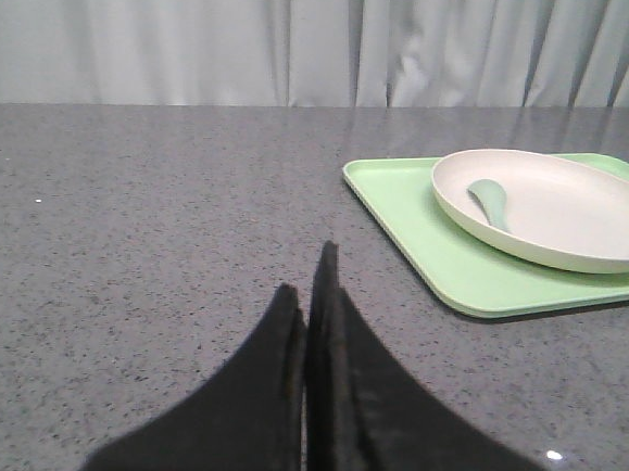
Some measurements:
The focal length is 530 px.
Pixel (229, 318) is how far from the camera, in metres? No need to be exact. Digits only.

0.36

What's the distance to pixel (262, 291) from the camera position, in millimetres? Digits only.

390

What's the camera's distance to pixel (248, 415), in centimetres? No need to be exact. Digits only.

7

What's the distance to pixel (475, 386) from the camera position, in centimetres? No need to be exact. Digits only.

33

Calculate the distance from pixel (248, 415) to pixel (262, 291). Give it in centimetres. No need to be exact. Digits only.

33

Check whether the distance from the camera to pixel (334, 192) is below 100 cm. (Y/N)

Y

